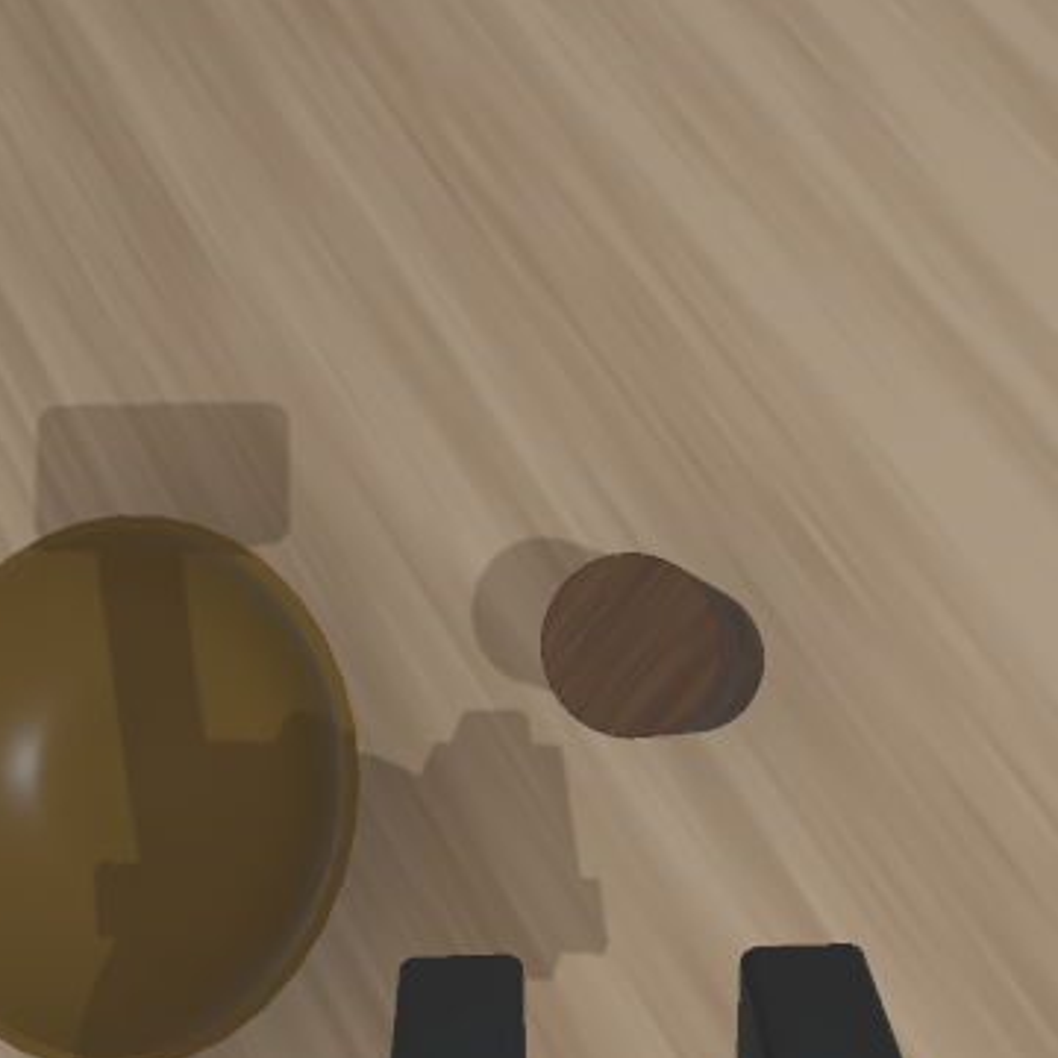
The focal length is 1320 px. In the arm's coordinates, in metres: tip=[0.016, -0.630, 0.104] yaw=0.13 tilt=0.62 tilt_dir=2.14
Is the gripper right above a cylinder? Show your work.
Cylinder: pixel (648, 650)
Where the gripper would land if lowered straight down: (780, 856)
Error right in the picture ≈ -0.013 m
Error up in the picture ≈ 0.039 m
Picture right, in the arm's axes = (cos(yaw), sin(yaw)) = (cos(0.13), sin(0.13)) = (0.992, 0.130)
Picture up, in the arm's axes = (-sin(yaw), cos(yaw)) = (-0.130, 0.992)
Move = error right × picture right + error up × picture up = -0.013 × (0.992, 0.130) + 0.039 × (-0.130, 0.992) = (-0.018, 0.037) m
New position = tip + move = (0.016, -0.630) + (-0.018, 0.037) = (-0.002, -0.593) m
Length of the move = √((-0.018)² + 0.037²) = 0.041 m
Lined up (within 0.02 m)? 0.041 ≥ 0.02, so no
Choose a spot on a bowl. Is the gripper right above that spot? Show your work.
Bowl: pixel (121, 794)
Where the gripper would land if lowered straight down: (780, 856)
Error right in the picture ≈ -0.148 m
Error up in the picture ≈ 0.013 m
Picture right, in the arm's axes = (cos(yaw), sin(yaw)) = (cos(0.13), sin(0.13)) = (0.992, 0.130)
Picture up, in the arm's axes = (-sin(yaw), cos(yaw)) = (-0.130, 0.992)
Move = error right × picture right + error up × picture up = -0.148 × (0.992, 0.130) + 0.013 × (-0.130, 0.992) = (-0.149, -0.006) m
New position = tip + move = (0.016, -0.630) + (-0.149, -0.006) = (-0.133, -0.636) m
Length of the move = √((-0.149)² + (-0.006)²) = 0.149 m
Lined up (within 0.02 m)? 0.149 ≥ 0.02, so no
